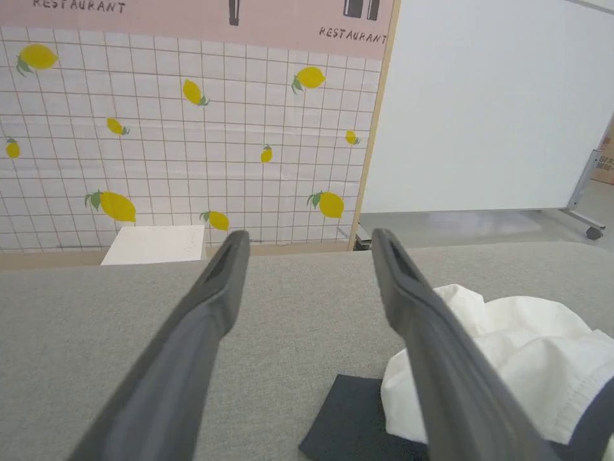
Camera-to-garment located at (530, 358) range (centimetres)? -> ~18.6 cm
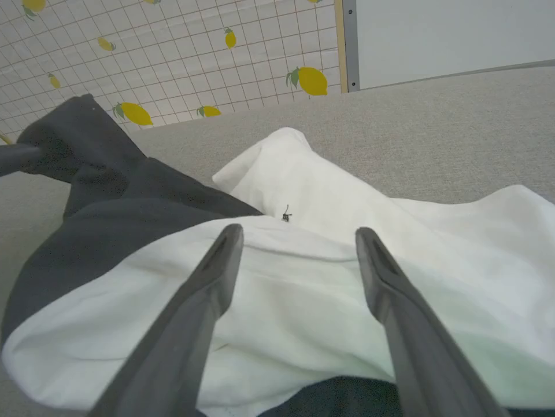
Camera-to-lemon-patterned tiled wall located at (179, 52) range (centimetres)? -> ~79.7 cm
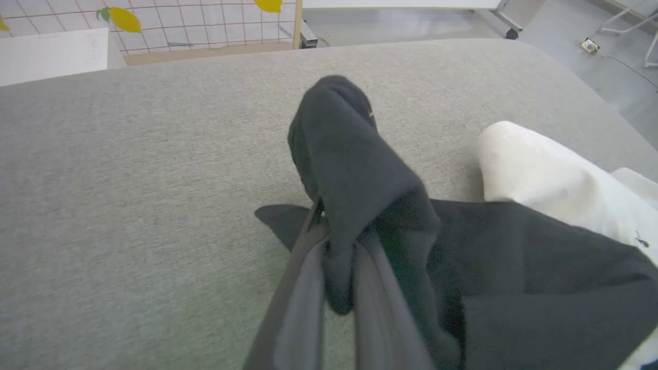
Camera-to-white box located at (52, 51) range (centimetres)? -> ~47.0 cm
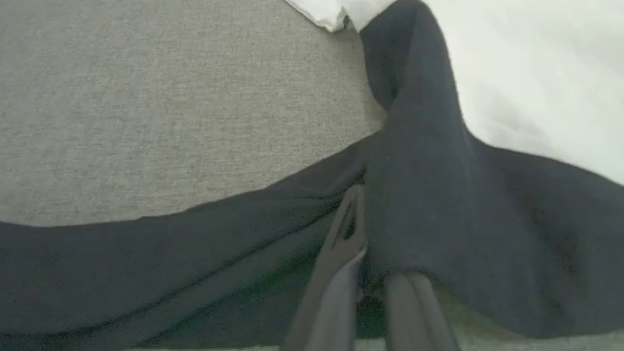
Camera-to-garment located at (610, 70) range (centimetres)? -> ~17.0 cm
